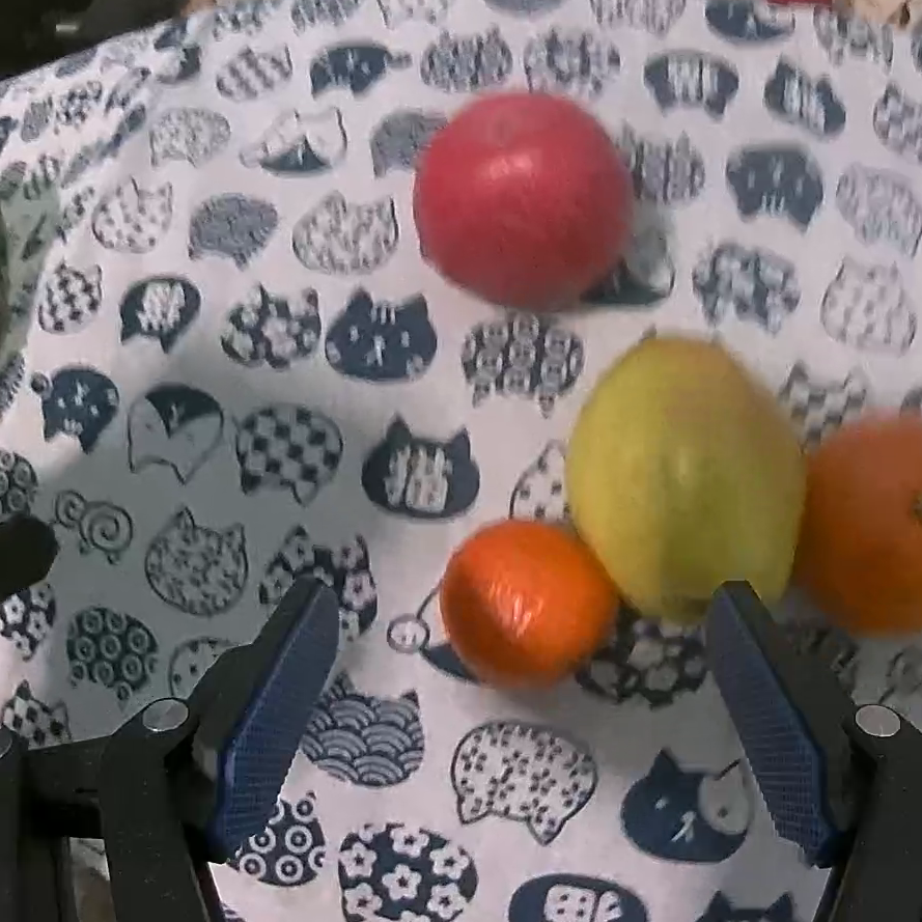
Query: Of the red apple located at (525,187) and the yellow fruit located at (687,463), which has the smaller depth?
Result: Going with the yellow fruit.
